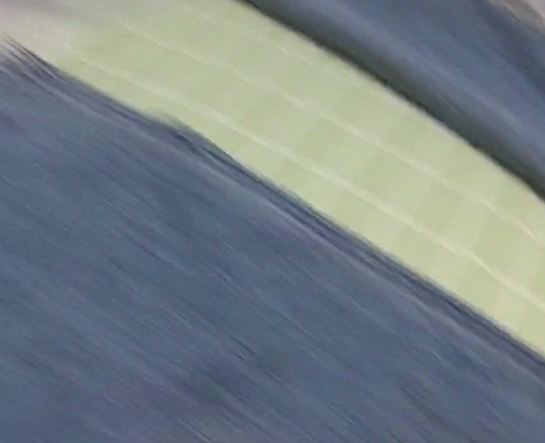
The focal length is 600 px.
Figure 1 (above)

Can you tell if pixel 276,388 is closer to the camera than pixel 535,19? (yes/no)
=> yes
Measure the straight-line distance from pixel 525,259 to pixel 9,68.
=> around 0.323 metres
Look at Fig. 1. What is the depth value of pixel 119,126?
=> around 0.314 metres
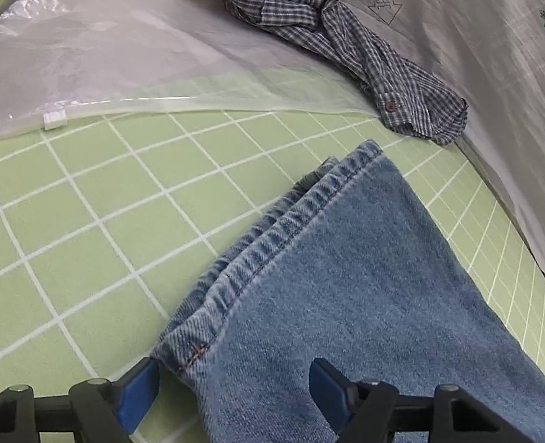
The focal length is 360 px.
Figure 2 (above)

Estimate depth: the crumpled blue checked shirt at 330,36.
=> around 0.437 metres
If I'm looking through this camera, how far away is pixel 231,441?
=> around 0.125 metres
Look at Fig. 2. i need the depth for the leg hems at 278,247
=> around 0.188 metres
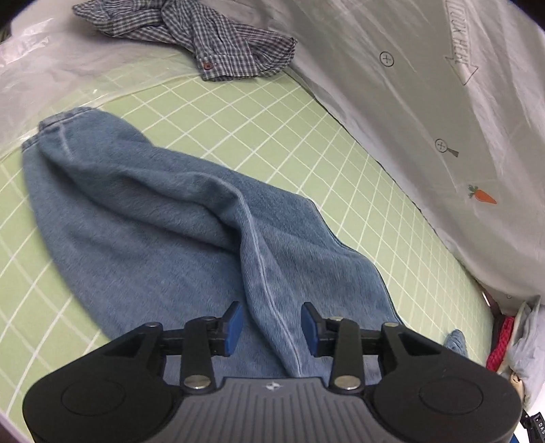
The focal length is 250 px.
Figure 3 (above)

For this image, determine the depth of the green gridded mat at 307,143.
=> around 0.370 metres
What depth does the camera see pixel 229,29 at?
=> around 0.328 metres
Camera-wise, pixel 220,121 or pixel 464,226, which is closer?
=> pixel 220,121
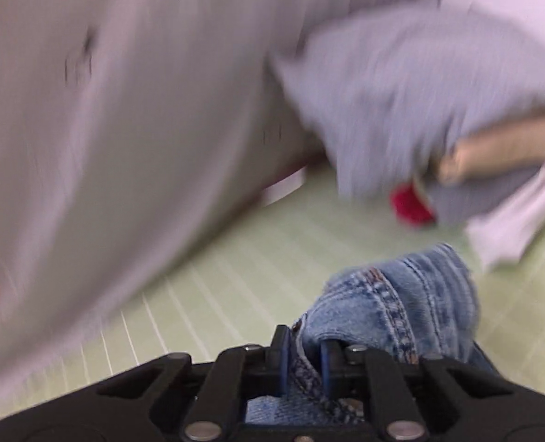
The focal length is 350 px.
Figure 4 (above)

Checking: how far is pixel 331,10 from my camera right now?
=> around 0.379 metres
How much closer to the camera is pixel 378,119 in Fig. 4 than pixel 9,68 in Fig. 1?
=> 0.067 metres
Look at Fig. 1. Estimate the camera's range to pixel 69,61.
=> around 0.354 metres
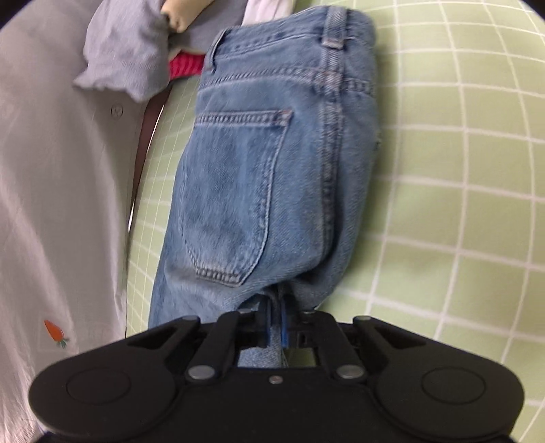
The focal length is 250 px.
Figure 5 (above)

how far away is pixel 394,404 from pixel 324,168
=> around 0.113 metres
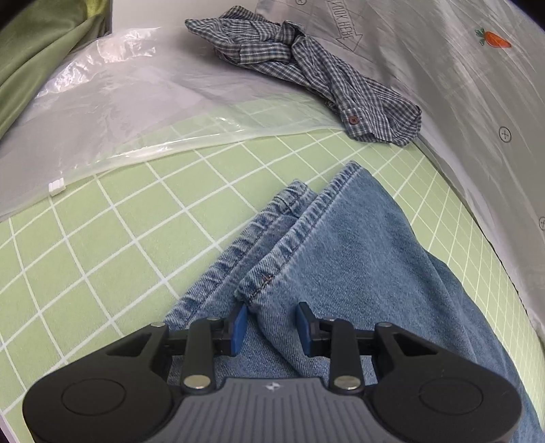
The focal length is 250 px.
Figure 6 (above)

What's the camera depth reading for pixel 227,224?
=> around 0.196 metres
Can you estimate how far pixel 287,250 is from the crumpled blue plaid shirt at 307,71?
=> around 0.321 metres
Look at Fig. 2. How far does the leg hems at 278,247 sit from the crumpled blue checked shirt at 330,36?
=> around 0.372 metres
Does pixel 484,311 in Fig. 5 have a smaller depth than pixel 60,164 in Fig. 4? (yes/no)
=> yes
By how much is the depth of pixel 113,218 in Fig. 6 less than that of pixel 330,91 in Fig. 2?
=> 0.230 metres
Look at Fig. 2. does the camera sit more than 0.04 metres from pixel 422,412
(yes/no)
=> yes
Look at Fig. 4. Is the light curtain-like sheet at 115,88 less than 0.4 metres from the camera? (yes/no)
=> yes
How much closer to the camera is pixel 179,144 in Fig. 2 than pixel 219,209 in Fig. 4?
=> 0.220 metres
